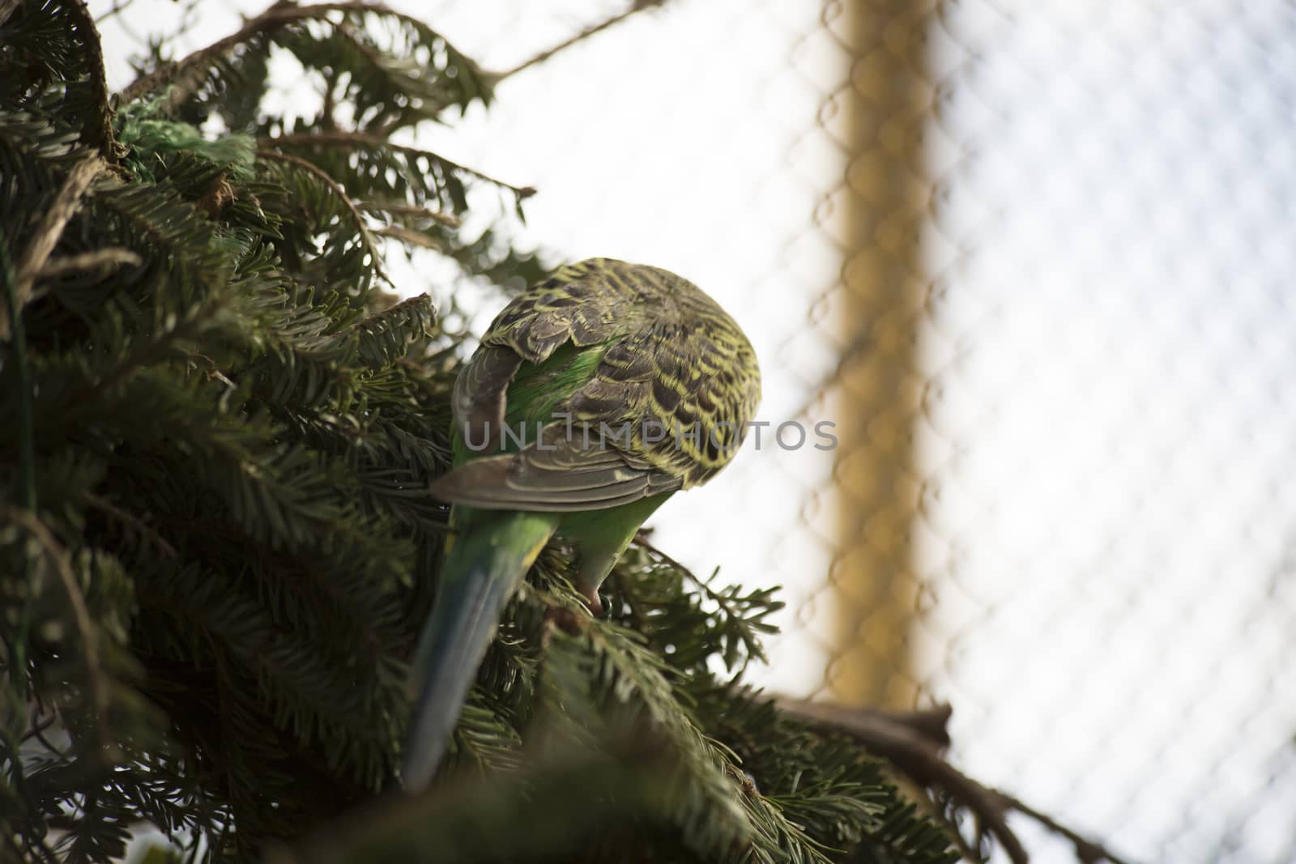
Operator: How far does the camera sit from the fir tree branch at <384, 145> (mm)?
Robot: About 439 mm.
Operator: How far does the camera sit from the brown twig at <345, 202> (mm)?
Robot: About 401 mm.
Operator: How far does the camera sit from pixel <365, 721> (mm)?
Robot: About 309 mm.
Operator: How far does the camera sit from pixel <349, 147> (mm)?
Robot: About 441 mm.
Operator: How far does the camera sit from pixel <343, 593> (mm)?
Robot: About 317 mm.
